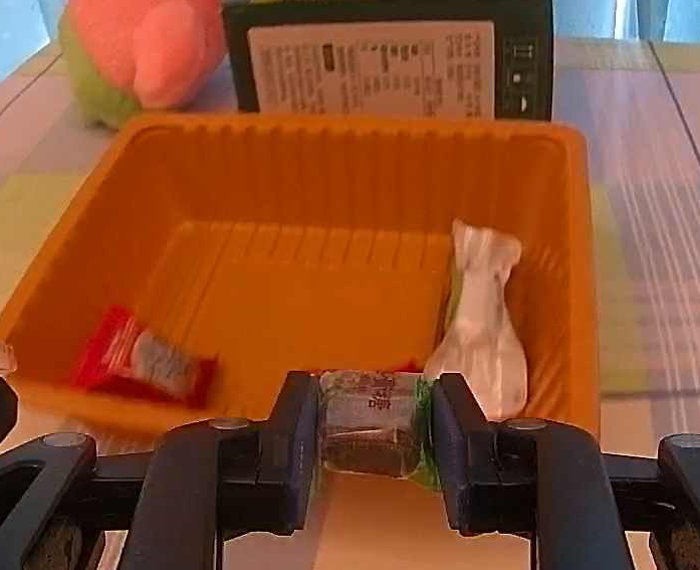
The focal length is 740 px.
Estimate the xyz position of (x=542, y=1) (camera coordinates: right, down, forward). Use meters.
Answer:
(0.111, -0.162, 0.402)

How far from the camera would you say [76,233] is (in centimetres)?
38.1

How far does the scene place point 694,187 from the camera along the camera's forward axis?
1.496 ft

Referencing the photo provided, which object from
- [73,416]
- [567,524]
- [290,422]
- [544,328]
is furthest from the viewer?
[544,328]

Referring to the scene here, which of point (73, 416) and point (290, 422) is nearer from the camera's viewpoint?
point (290, 422)

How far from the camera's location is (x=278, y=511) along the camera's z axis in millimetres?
91

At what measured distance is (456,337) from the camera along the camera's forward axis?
35.2 cm

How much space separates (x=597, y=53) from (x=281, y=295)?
1.237 feet

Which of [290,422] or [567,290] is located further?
[567,290]

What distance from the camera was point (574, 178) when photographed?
360 mm

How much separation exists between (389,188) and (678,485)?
0.35 meters

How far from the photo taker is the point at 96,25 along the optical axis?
0.52 metres

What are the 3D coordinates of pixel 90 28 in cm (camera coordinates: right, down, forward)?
(-19.8, -19.0, 52.3)

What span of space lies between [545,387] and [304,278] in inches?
6.36

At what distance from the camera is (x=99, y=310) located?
0.39m

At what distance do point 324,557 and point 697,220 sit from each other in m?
0.30

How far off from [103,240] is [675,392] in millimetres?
311

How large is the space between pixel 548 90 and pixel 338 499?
27.2 cm

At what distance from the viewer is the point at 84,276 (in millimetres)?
385

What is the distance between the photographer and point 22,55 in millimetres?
1180

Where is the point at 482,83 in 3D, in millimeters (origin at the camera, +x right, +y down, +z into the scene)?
(81, -121, 441)

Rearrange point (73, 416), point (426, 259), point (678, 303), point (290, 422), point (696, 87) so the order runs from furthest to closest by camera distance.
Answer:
point (696, 87), point (426, 259), point (678, 303), point (73, 416), point (290, 422)

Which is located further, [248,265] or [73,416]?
[248,265]
